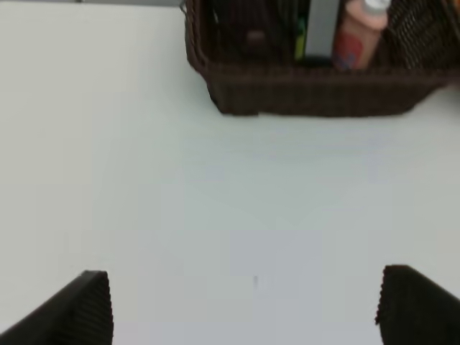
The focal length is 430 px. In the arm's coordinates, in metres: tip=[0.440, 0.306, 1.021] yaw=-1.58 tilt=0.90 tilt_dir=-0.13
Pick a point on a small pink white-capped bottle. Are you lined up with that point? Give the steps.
Small pink white-capped bottle: pixel (364, 21)
Going straight down, the gripper lands: below the picture
Error right in the picture ≈ 0.164 m
Error up in the picture ≈ 0.323 m
Picture right, in the arm's axes = (cos(yaw), sin(yaw)) = (cos(-1.58), sin(-1.58)) = (-0.009, -1.000)
Picture up, in the arm's axes = (-sin(yaw), cos(yaw)) = (1.000, -0.009)
Move = error right · picture right + error up · picture up = 0.164 · (-0.009, -1.000) + 0.323 · (1.000, -0.009) = (0.322, -0.167) m
Target = tip + move = (0.440, 0.306) + (0.322, -0.167) = (0.762, 0.139) m
Length of the move = √(0.322² + (-0.167)²) = 0.363 m
Lined up (within 0.02 m)? 0.363 ≥ 0.02, so no
